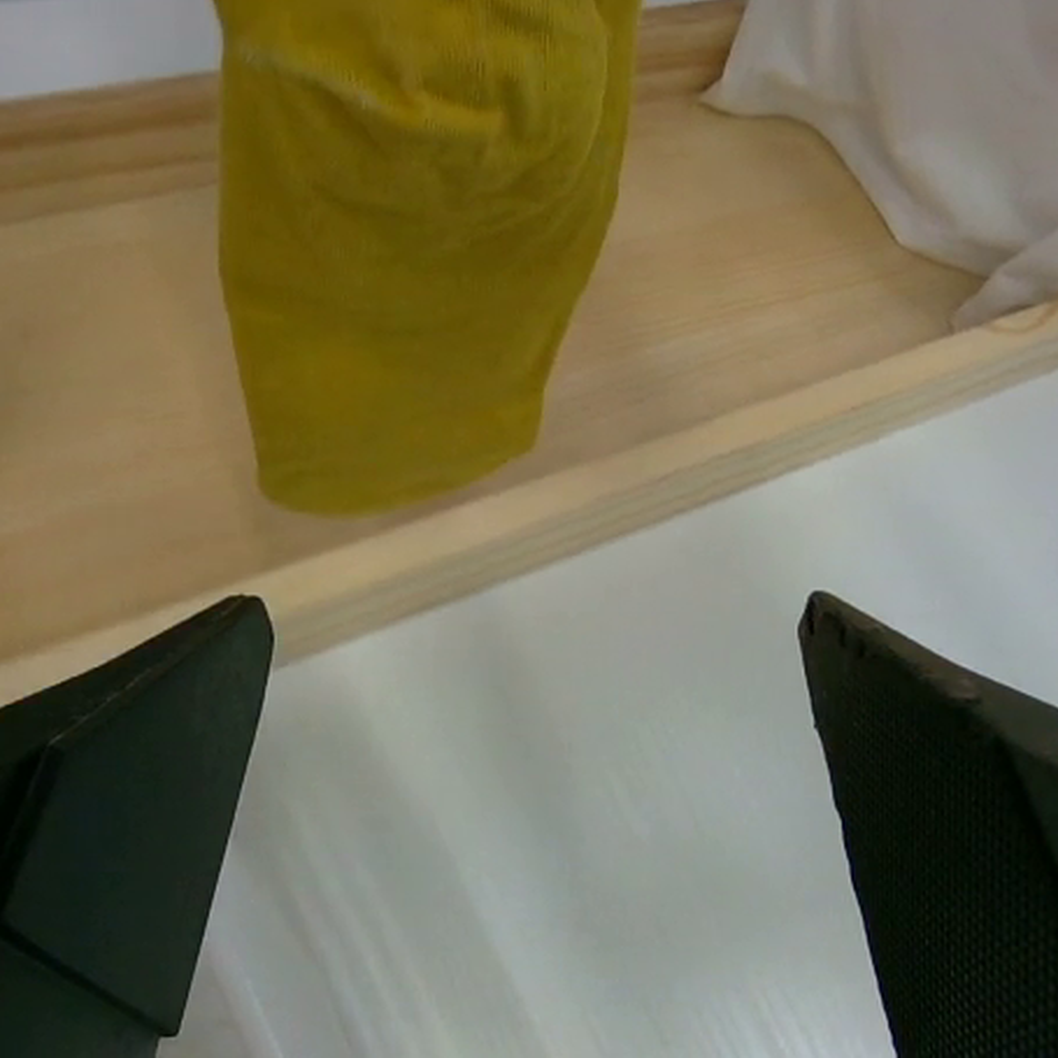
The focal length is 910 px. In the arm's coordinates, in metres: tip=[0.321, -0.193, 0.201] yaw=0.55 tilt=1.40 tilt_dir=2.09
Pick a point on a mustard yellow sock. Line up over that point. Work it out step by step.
Mustard yellow sock: pixel (426, 94)
Where the gripper would land: (424, 825)
Error right in the image ≈ -0.024 m
Error up in the image ≈ 0.075 m
Image right, in the arm's axes = (cos(yaw), sin(yaw)) = (cos(0.55), sin(0.55)) = (0.853, 0.523)
Image up, in the arm's axes = (-sin(yaw), cos(yaw)) = (-0.523, 0.853)
Move = error right × image right + error up × image up = -0.024 × (0.853, 0.523) + 0.075 × (-0.523, 0.853) = (-0.060, 0.051) m
New position = tip + move = (0.321, -0.193) + (-0.060, 0.051) = (0.261, -0.142) m
Distance to move = √((-0.060)² + 0.051²) = 0.079 m
Lined up before the move (within 0.02 m)? 0.079 ≥ 0.02, so no
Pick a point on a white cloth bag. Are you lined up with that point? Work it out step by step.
White cloth bag: pixel (1035, 103)
Where the gripper would land: (424, 825)
Error right in the image ≈ 0.252 m
Error up in the image ≈ 0.306 m
Image right, in the arm's axes = (cos(yaw), sin(yaw)) = (cos(0.55), sin(0.55)) = (0.853, 0.523)
Image up, in the arm's axes = (-sin(yaw), cos(yaw)) = (-0.523, 0.853)
Move = error right × image right + error up × image up = 0.252 × (0.853, 0.523) + 0.306 × (-0.523, 0.853) = (0.055, 0.393) m
New position = tip + move = (0.321, -0.193) + (0.055, 0.393) = (0.376, 0.200) m
Distance to move = √(0.055² + 0.393²) = 0.397 m
Lined up (within 0.02 m)? 0.397 ≥ 0.02, so no
